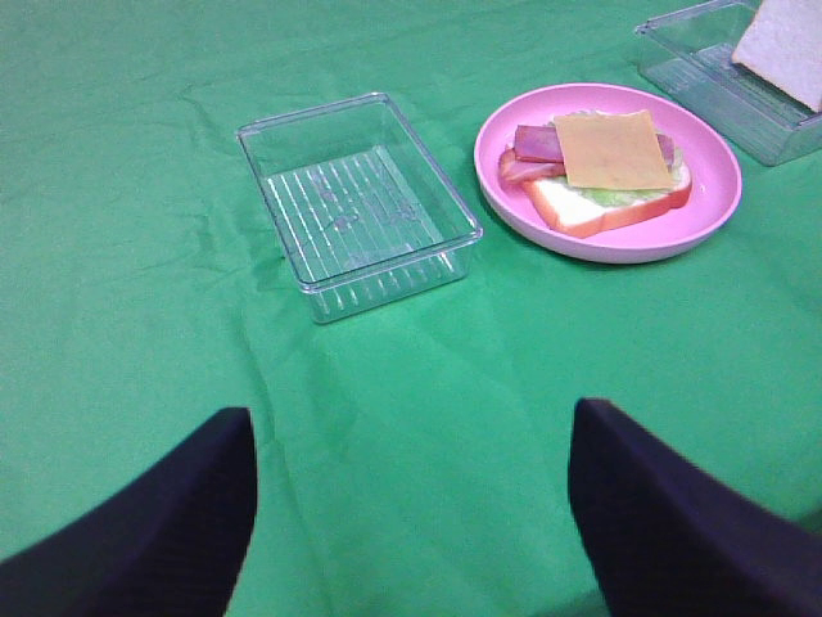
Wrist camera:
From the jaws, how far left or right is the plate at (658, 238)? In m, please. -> 0.200 m right
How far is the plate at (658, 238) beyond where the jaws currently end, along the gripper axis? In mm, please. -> 370 mm
